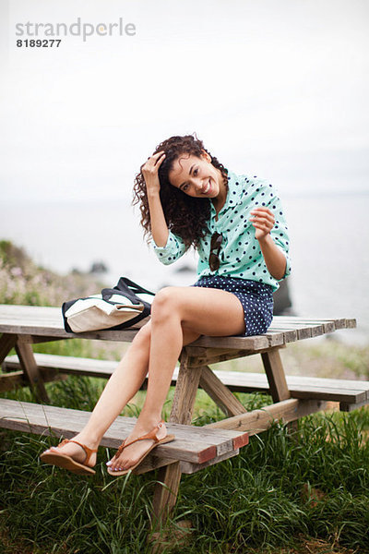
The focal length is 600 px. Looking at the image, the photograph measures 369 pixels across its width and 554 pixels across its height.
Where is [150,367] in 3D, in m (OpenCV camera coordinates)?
(-0.12, 0.33, 2.19)

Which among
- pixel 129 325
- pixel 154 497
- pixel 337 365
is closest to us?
pixel 154 497

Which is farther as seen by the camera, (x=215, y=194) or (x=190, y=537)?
(x=215, y=194)

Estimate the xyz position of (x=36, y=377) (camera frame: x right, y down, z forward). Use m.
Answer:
(-0.94, 0.64, 3.84)

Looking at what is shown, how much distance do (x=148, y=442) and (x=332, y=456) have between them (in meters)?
1.13

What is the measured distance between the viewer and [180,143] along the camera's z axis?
2.70 m

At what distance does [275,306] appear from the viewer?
271 inches

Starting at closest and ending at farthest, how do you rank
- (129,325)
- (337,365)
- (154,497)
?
(154,497), (129,325), (337,365)

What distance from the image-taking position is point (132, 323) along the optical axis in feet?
8.50

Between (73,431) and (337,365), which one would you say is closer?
(73,431)

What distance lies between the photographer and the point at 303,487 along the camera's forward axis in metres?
2.66

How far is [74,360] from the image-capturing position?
406 cm

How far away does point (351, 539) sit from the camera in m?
2.32

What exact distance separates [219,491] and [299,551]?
38 cm

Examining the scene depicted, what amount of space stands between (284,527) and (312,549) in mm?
139

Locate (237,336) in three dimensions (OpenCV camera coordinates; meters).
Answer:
(0.21, 0.24, 2.40)

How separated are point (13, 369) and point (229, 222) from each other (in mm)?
2308

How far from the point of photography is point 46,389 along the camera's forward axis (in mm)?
4219

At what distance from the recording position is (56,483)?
8.14 ft

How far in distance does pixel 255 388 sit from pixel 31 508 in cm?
137

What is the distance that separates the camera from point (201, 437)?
214cm

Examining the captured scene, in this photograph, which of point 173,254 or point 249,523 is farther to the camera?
point 173,254

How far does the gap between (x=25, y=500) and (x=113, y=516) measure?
1.47ft
